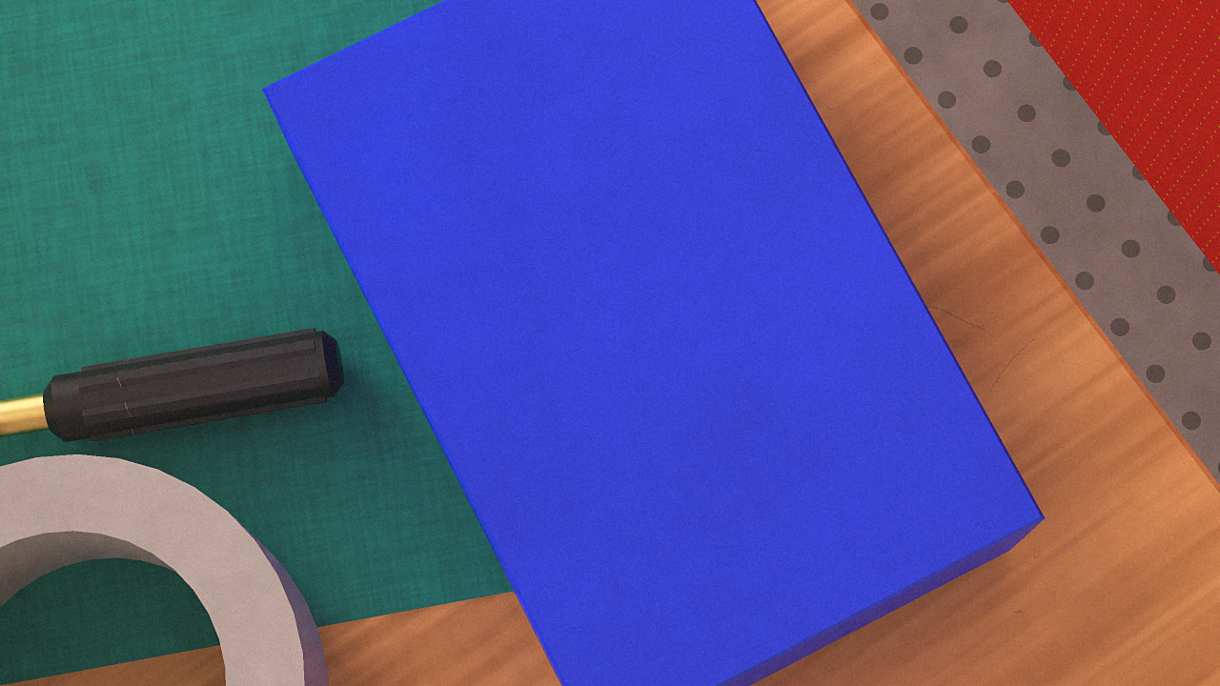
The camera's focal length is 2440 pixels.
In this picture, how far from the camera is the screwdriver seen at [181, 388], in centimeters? 61.4cm
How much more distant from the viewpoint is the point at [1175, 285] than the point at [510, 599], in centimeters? 82.8cm
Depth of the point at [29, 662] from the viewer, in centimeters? 61.7cm
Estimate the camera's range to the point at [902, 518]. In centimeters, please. 56.6cm
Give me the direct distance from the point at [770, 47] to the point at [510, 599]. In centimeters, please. 15.4cm
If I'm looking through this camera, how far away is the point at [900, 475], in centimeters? 56.8cm
